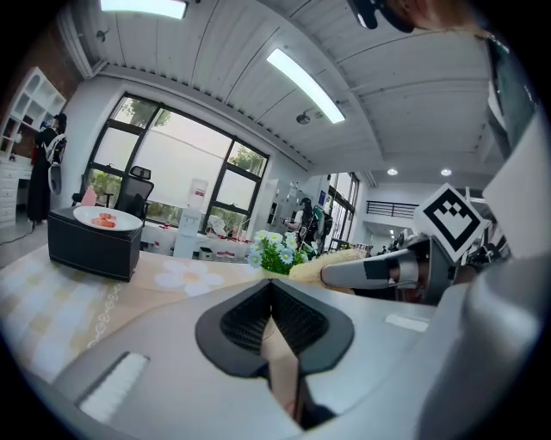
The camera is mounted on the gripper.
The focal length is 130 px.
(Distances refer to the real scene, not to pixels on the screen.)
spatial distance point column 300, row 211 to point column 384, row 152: 2.14 meters
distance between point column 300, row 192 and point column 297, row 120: 1.53 meters
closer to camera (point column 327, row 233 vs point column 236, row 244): point column 236, row 244
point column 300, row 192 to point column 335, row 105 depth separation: 1.70 meters
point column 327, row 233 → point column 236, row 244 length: 2.76 meters
